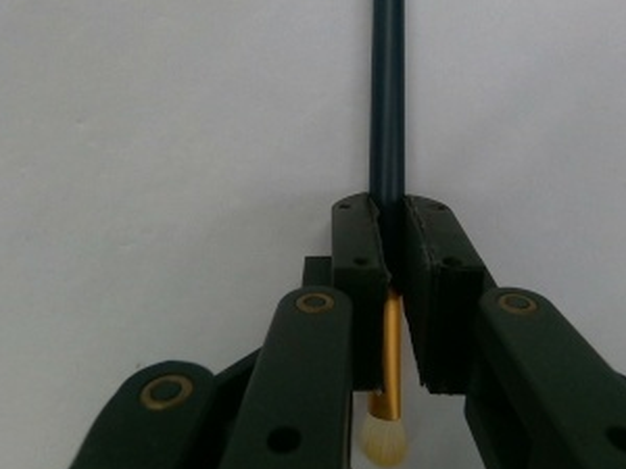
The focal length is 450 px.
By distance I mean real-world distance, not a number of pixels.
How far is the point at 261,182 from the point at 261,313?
3.3 centimetres

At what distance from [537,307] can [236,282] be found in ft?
0.230

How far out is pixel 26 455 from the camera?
0.125m

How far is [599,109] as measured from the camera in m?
0.102

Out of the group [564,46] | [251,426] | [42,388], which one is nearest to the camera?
[251,426]

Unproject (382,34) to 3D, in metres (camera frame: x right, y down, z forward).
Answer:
(0.016, -0.045, 0.099)

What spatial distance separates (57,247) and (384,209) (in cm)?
8.0

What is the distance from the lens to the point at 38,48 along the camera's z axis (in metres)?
0.106

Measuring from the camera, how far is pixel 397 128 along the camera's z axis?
0.103m

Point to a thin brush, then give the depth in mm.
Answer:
(387, 82), 101 mm

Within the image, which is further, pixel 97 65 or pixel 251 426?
pixel 97 65

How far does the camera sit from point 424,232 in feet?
0.274

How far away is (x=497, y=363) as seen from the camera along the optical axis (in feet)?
0.213

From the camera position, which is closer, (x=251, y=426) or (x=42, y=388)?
(x=251, y=426)

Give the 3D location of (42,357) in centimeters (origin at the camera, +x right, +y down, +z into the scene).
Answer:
(-6.8, 3.1, 12.0)

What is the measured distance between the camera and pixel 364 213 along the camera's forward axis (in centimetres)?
8.9

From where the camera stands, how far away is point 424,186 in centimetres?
10.4

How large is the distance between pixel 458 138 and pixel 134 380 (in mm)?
84
